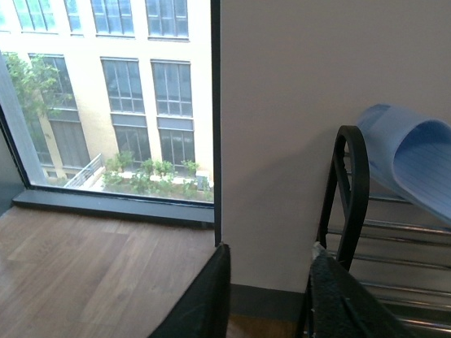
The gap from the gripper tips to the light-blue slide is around 36.8 centimeters.
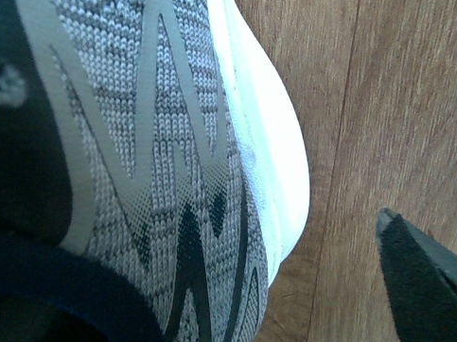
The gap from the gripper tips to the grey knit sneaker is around 6.5 centimeters.
